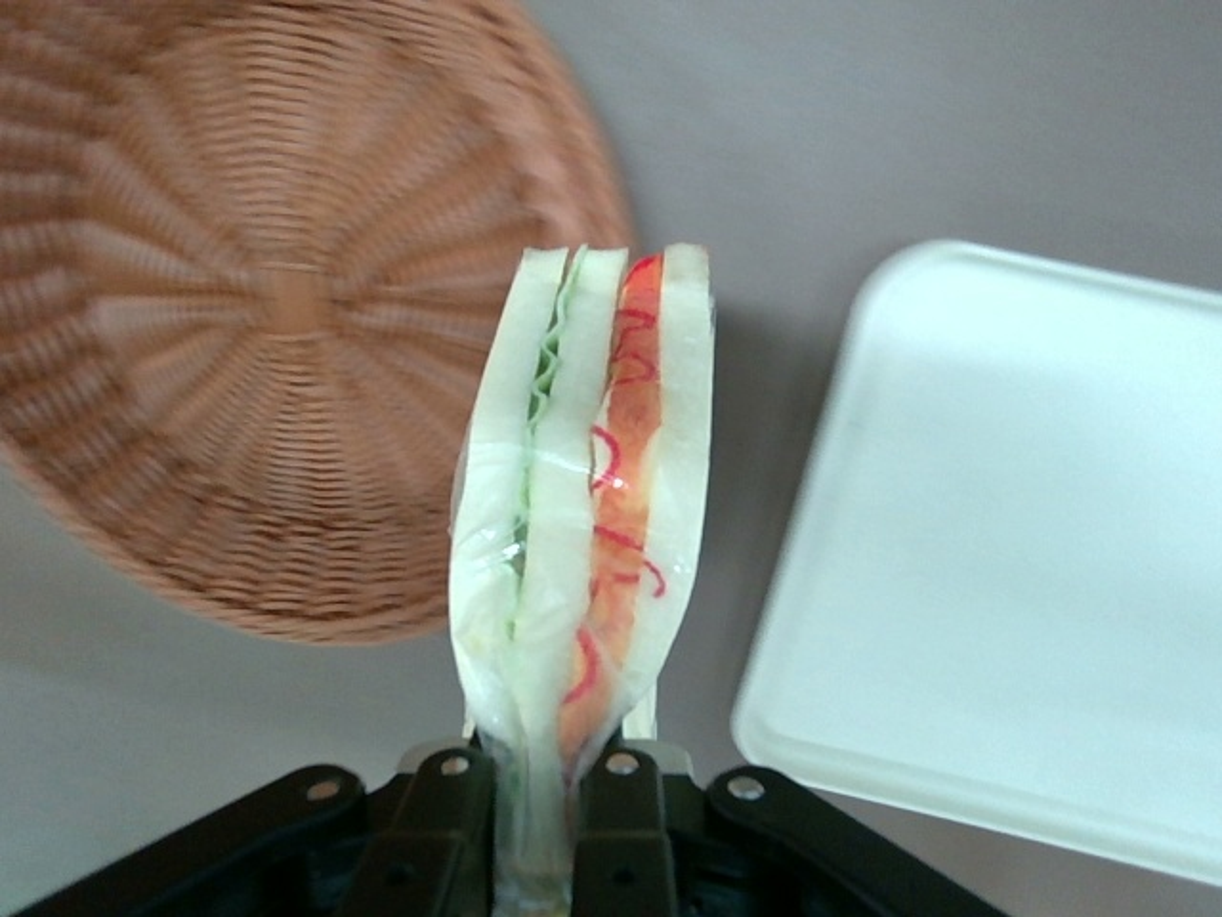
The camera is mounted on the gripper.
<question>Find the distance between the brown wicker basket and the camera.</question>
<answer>about 31.4 cm</answer>
